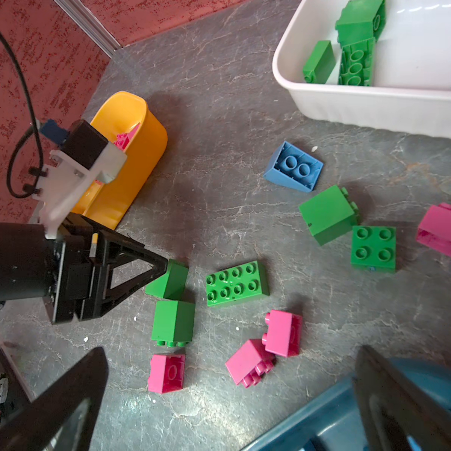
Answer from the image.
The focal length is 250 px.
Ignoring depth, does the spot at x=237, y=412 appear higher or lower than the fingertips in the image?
The spot at x=237, y=412 is lower in the image.
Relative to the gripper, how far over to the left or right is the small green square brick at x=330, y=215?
For the small green square brick at x=330, y=215: 9.2 centimeters right.
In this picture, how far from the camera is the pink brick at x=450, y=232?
The depth is 17.3 centimeters.
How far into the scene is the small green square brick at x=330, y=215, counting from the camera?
Looks like 22.0 centimeters.
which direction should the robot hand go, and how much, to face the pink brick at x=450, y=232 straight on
It needs 15.6 centimeters right and 0.2 centimeters up.
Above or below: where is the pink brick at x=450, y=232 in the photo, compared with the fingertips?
The pink brick at x=450, y=232 appears above the fingertips in the photo.
